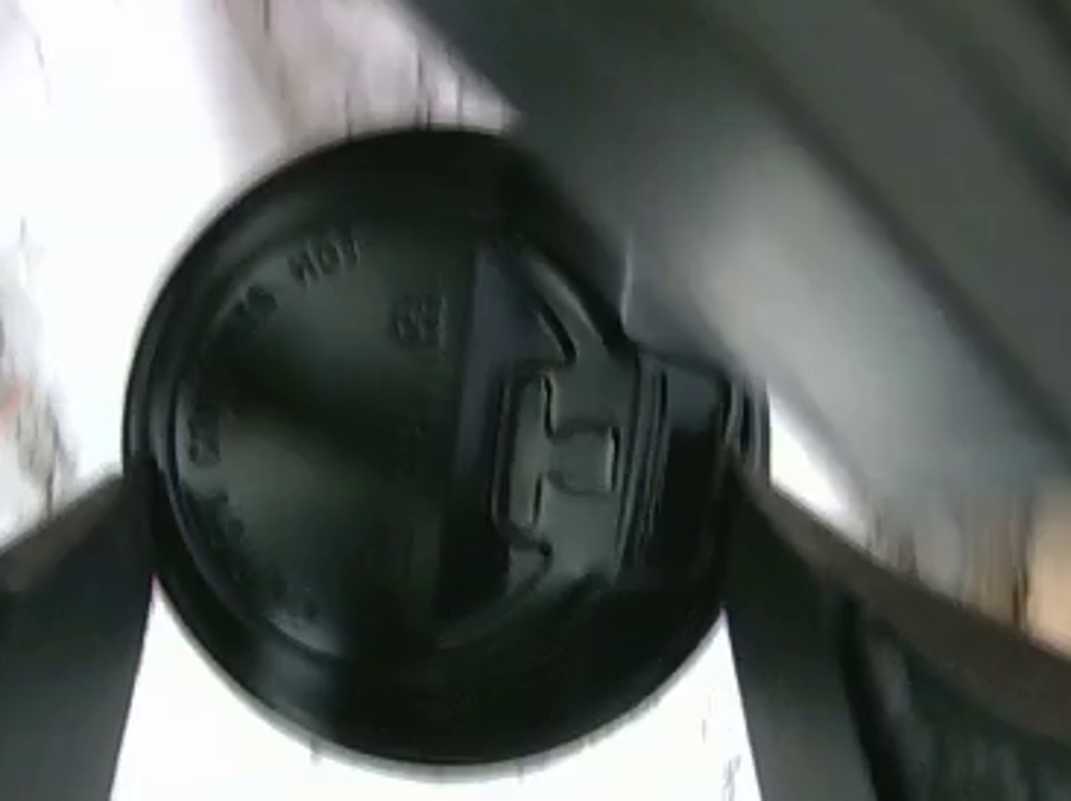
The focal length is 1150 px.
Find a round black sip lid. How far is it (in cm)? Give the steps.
Location: (431, 498)
Endpoints: (203, 237), (646, 696)
Apparent size = √((646 − 203)² + (696 − 237)²) = 638 px
Actual size ≈ 8.2 cm
Depth = focal length × actual size / apparent size = 1150 × 8.2 / 638 = 14.8 cm
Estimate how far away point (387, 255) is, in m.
0.149
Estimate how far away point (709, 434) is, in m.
0.146
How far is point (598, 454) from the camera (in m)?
0.145
